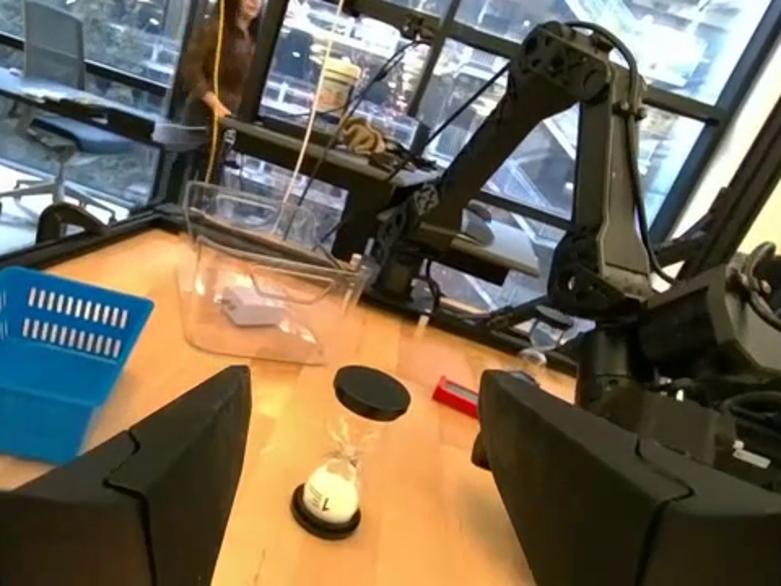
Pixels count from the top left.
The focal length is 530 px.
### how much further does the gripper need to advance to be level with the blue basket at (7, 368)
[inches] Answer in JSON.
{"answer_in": 9.4}

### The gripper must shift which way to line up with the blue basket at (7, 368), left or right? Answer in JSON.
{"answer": "left"}

